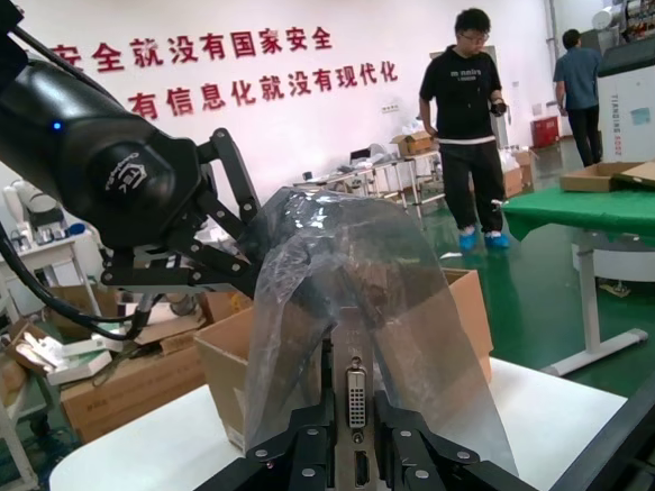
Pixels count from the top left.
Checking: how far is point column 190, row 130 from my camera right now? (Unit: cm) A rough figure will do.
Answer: 516 cm
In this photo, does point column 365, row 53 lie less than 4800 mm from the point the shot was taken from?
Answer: no
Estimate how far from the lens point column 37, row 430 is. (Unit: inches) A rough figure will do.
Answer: 87 in
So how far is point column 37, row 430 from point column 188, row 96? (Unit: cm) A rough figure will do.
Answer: 396 cm
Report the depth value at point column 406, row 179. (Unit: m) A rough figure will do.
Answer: 5.76 m
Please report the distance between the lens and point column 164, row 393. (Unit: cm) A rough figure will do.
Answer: 176 cm
